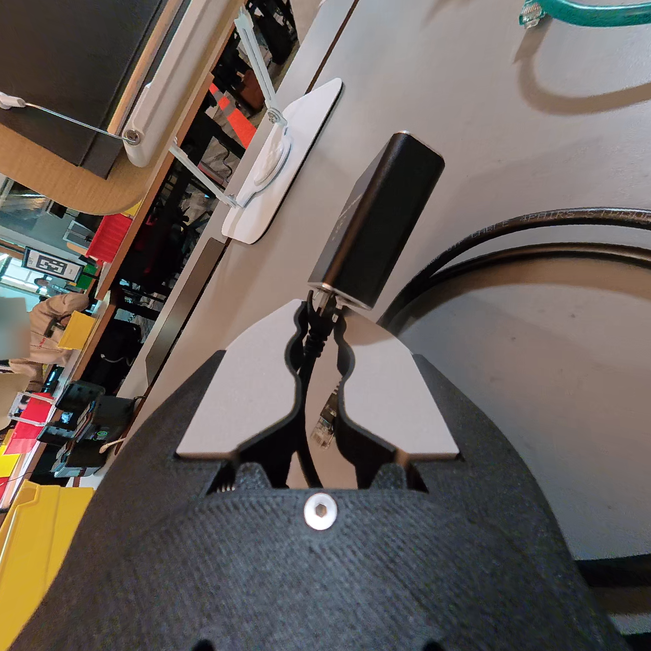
Can you tell how far the black switch at (378, 225) is from the camera? -> About 9.2 centimeters.
Is the distance from the camera to the surface at (370, 0) smaller than the distance from the camera to the surface at (455, 574)? -> no
Looking at this photo, what's the depth of the surface at (621, 300)? -> I'd say 9.6 centimeters.
Verify: the surface at (171, 563) has smaller depth from the camera than the surface at (503, 329). -> yes
Can you tell if the surface at (523, 152) is closer to the camera than the surface at (412, 217)? -> no
How much distance lies between the surface at (621, 300) and the black switch at (378, 225), point to point? -> They're about 9.0 centimeters apart.
